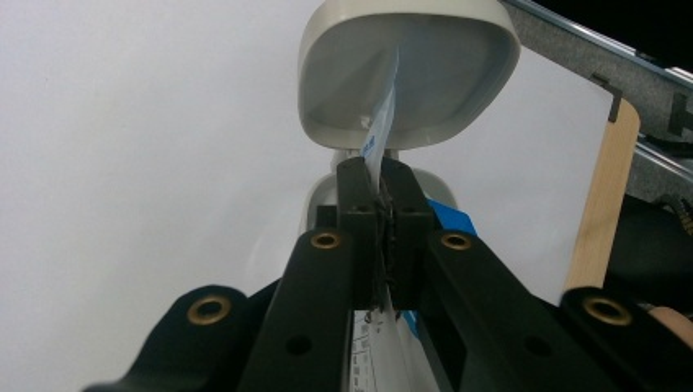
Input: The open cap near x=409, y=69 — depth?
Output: 12.3 centimeters
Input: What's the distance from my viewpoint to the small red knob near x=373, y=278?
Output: I can't see the small red knob here.
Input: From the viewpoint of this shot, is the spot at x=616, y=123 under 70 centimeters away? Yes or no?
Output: Yes
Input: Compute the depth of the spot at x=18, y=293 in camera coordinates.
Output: 21.3 centimeters
